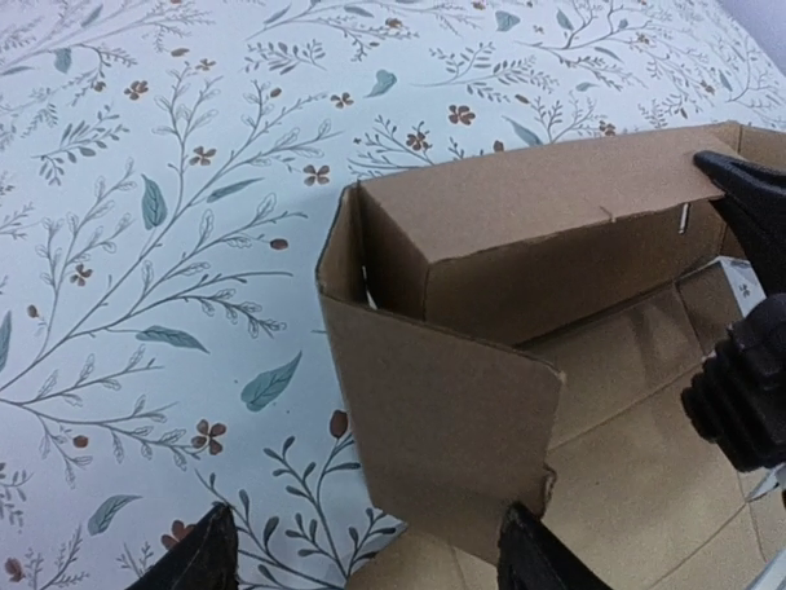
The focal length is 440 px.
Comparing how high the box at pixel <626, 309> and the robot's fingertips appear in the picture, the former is higher.
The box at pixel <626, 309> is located 18.0 cm from the end effector's fingertips.
